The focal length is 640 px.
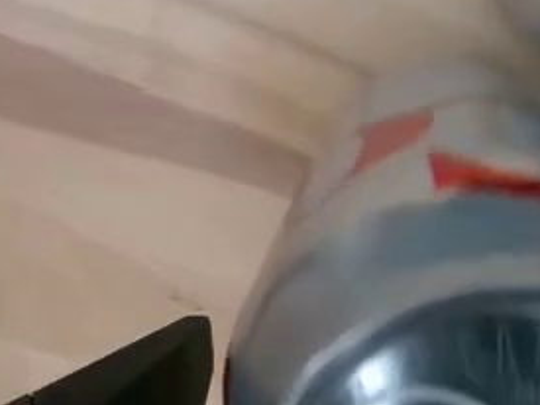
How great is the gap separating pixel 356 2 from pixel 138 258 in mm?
97

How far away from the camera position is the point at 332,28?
165 millimetres

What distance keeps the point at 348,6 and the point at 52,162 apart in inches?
3.70

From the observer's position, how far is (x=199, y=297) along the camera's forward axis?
19.8 centimetres

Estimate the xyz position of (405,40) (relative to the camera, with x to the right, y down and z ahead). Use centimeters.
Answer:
(3.5, -4.2, 16.2)

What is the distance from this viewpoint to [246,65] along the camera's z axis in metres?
0.17

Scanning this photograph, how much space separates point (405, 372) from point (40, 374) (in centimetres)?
18.0

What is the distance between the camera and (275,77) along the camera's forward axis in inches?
6.77

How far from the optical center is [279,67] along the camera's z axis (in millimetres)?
171

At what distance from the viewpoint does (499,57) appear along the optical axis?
0.520 feet

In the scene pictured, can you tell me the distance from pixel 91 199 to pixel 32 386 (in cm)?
7.1

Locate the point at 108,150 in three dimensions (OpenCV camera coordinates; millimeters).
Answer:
(-43, -14, 188)

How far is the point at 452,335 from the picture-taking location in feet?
0.21

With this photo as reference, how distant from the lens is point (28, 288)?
20.8 cm

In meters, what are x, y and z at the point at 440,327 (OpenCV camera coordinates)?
(0.018, 0.013, 0.063)

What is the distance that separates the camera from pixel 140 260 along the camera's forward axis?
198 mm

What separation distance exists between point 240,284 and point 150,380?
108mm
